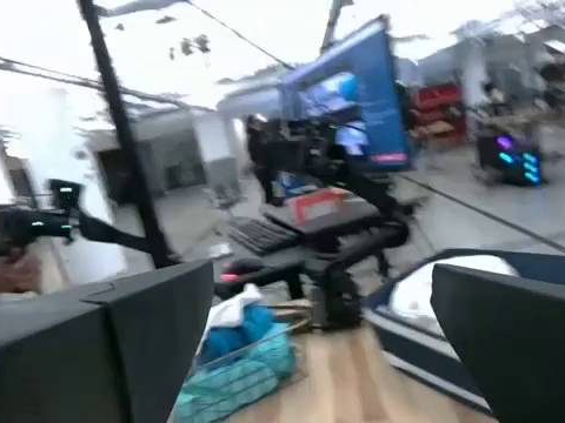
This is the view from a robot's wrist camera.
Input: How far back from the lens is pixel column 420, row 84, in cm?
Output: 480.5 cm
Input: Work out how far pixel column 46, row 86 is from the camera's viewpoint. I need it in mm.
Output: 4060 mm
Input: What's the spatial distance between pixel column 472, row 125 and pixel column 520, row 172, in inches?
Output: 32.9 in
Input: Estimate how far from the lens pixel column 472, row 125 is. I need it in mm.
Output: 4859 mm
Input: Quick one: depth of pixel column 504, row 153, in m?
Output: 4.593 m
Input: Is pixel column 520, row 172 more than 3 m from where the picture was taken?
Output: yes
